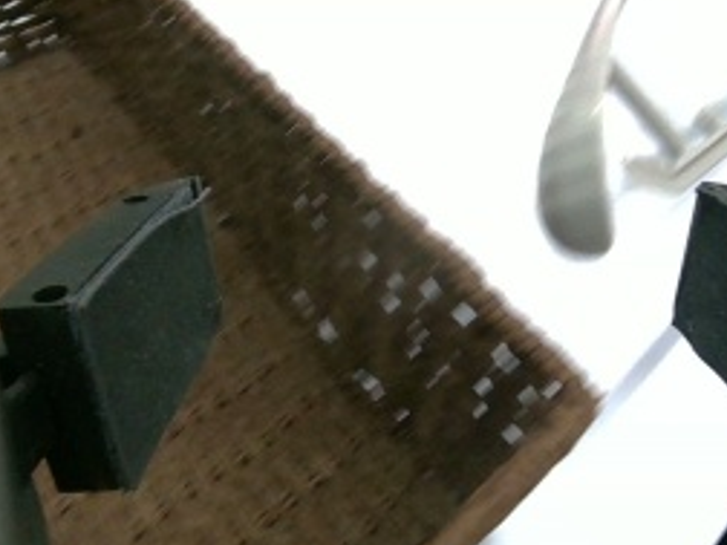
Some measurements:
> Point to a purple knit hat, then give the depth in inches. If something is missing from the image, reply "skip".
skip
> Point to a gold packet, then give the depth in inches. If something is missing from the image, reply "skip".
skip
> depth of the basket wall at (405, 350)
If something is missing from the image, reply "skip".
8.5 in
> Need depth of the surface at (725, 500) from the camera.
10.1 in
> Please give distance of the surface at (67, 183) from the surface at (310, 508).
8.1 in
